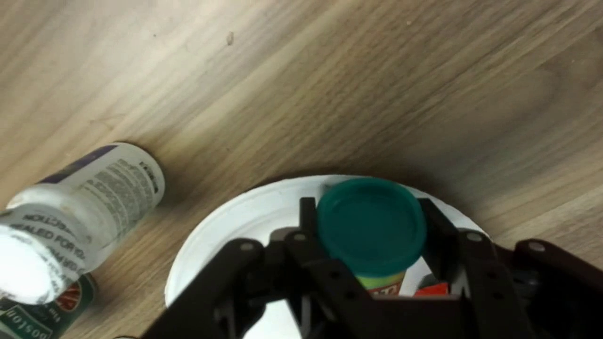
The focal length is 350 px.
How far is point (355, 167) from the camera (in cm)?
19.3
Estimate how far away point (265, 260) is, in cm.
11.8
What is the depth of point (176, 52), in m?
0.177
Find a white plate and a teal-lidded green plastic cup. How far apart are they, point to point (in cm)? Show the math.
White plate: at (262, 211), depth ~ 19.0 cm
Teal-lidded green plastic cup: at (371, 219), depth ~ 15.6 cm
Gap across the image ~ 5.3 cm
Depth gap = 19.0 - 15.6 = 3.4 cm
Total distance = sqrt(gap across the image**2 + depth gap**2) = sqrt(5.3**2 + 3.4**2) = 6.3 cm
